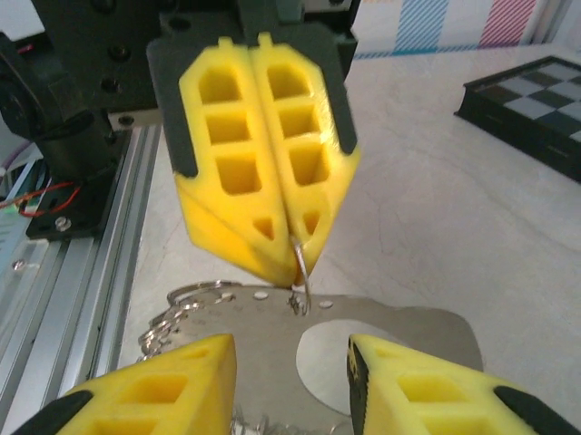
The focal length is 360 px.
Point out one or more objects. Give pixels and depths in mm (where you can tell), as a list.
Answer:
- keyring (306,288)
- flat grey metal tag (408,335): 261 mm

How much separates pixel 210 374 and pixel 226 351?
14 mm

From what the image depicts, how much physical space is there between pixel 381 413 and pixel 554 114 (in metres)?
0.46

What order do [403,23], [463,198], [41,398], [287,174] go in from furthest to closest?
[403,23] > [463,198] > [41,398] > [287,174]

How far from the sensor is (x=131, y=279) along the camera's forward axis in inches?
12.07

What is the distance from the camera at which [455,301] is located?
0.28 meters

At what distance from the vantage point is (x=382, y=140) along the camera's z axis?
44.1 cm

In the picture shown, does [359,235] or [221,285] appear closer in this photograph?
[221,285]

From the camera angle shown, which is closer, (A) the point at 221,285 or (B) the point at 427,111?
(A) the point at 221,285

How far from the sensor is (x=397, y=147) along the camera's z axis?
0.43 metres

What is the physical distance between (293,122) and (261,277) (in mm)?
44

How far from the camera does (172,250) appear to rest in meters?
0.33

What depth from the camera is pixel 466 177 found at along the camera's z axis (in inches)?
15.24

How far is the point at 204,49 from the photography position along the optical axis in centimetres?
9.6

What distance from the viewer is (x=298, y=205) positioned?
93 millimetres

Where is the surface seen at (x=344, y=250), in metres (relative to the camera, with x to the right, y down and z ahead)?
(0.052, 0.029, 0.319)

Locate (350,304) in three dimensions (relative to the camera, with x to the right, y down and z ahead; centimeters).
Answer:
(5.1, 6.7, 28.1)

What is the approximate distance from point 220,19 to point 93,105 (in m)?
0.05
